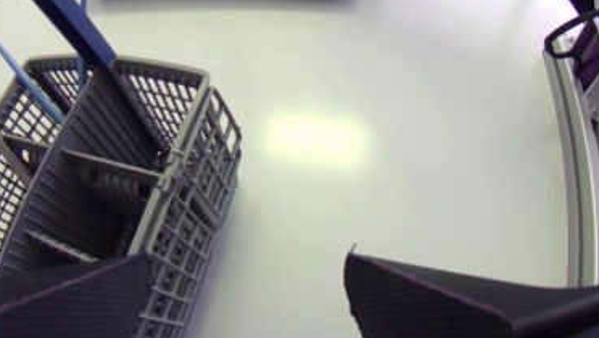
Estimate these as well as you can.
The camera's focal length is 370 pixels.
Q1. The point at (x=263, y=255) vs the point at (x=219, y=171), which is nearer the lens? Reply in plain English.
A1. It looks like the point at (x=219, y=171) is nearer.

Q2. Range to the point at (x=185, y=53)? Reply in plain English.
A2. The camera is 34.7 cm from the point at (x=185, y=53).

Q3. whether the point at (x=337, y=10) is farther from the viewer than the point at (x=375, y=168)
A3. yes

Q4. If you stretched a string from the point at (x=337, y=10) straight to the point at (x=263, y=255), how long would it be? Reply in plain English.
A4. ~26.9 cm

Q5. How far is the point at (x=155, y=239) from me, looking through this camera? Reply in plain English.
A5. Roughly 14.9 cm.

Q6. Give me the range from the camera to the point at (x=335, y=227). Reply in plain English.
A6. Depth: 26.5 cm.

